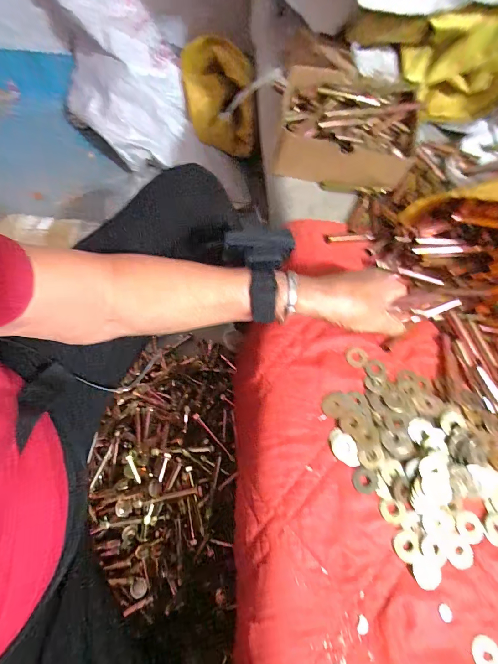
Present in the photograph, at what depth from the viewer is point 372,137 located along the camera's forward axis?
438 millimetres

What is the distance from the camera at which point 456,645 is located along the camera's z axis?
273mm

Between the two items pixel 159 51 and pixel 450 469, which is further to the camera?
pixel 159 51

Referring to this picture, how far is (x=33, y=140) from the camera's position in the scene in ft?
3.511

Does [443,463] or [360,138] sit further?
[360,138]

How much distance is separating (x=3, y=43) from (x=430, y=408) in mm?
1628

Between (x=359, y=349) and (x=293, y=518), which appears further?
(x=359, y=349)

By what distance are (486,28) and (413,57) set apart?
10.0 cm

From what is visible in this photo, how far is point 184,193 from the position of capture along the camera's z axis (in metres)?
0.421

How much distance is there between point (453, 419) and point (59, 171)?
130.8 cm

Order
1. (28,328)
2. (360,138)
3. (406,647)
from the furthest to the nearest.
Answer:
(360,138), (406,647), (28,328)

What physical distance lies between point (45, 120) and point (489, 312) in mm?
1337

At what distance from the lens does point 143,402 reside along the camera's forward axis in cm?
63.5

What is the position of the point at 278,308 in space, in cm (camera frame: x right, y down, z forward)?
(2.8, -2.2, 30.1)

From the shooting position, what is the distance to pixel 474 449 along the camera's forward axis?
0.318 metres

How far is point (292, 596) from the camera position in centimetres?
28.1

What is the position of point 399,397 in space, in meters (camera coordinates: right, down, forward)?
(0.161, 0.071, 0.341)

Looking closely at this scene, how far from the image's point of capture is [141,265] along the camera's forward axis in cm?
28.1

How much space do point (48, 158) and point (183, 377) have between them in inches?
37.90

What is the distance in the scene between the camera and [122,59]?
2.639ft

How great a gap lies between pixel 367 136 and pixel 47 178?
1.123m

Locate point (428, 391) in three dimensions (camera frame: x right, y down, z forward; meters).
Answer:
(0.198, 0.066, 0.350)

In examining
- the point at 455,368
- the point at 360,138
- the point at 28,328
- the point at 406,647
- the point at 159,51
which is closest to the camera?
the point at 28,328
